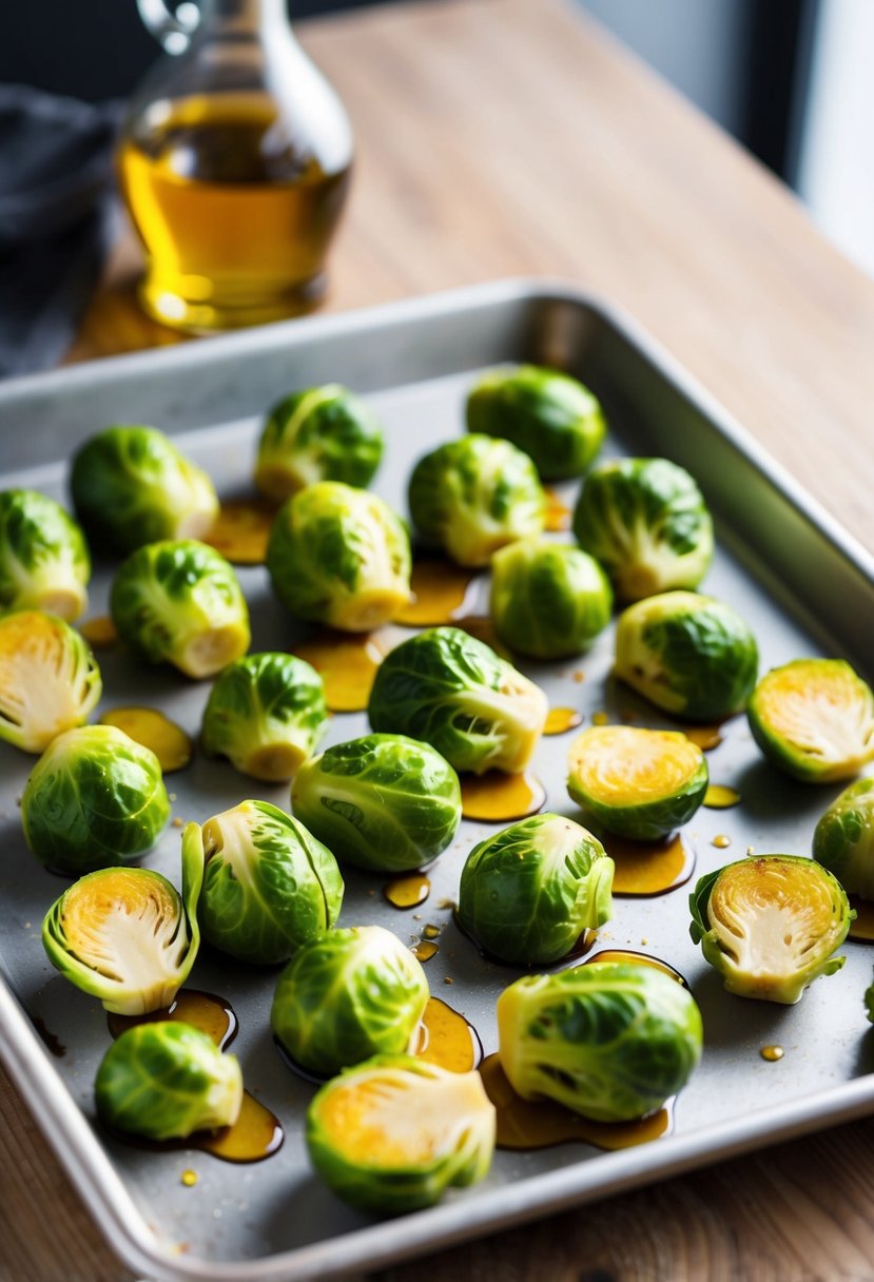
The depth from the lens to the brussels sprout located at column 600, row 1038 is 0.504 m.
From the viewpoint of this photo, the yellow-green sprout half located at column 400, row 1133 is 0.492 m away.
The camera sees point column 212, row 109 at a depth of 0.722 m.
